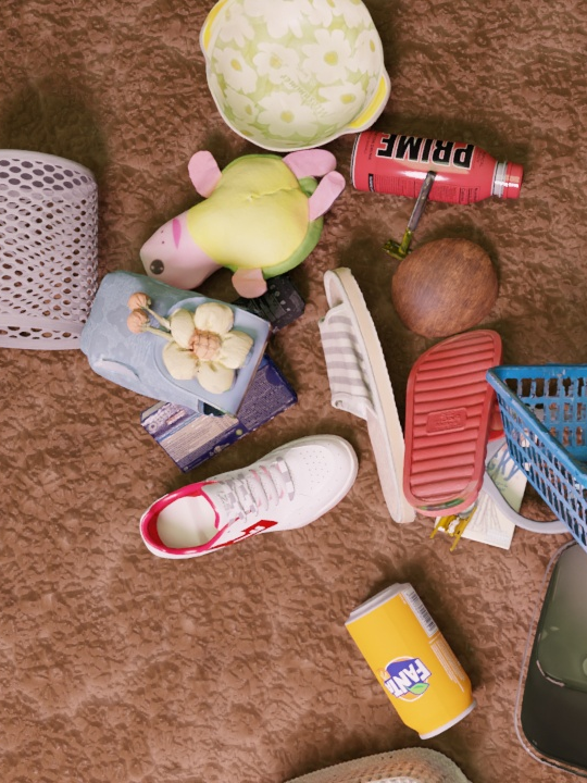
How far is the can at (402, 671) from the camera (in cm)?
101.2
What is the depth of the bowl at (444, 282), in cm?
104.1
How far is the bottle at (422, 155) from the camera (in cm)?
104.6
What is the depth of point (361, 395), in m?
0.997
